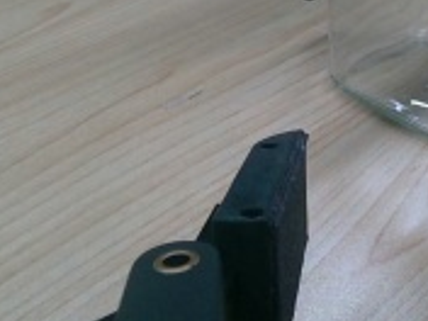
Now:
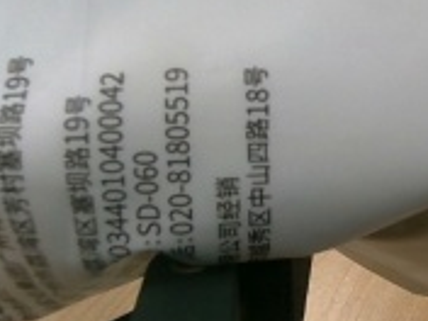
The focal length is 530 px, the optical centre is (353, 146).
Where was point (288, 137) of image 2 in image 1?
out of view
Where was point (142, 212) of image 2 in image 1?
out of view
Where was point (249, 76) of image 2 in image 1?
out of view
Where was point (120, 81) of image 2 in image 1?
out of view
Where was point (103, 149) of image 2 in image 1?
out of view
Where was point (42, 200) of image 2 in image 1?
out of view
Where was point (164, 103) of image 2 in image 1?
out of view
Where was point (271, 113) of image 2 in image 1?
out of view
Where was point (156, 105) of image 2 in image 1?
out of view
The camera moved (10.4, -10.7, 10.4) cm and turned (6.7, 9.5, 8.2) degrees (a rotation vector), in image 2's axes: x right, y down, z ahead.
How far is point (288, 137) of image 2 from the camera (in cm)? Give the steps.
Same point in image 1: out of view, so can't triangulate
Depth ~ 5.8 cm
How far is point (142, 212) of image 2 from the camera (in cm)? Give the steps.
Same point in image 1: out of view, so can't triangulate
Depth ~ 6.0 cm
